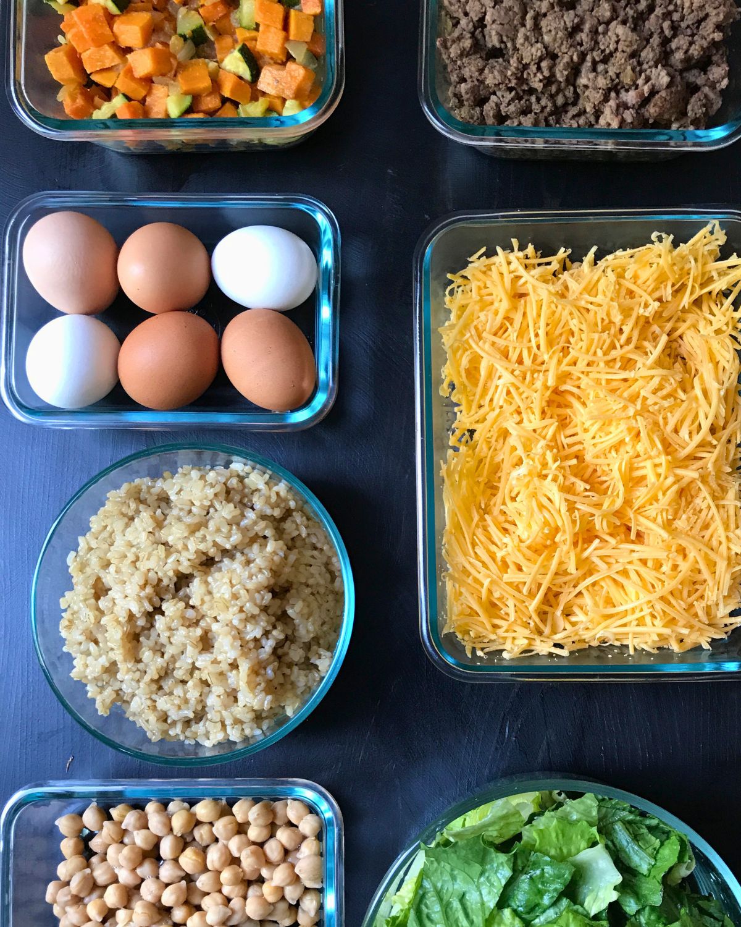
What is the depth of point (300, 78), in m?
0.666
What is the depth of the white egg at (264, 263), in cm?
67.4
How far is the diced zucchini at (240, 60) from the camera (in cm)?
66.4
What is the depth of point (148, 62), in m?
0.663
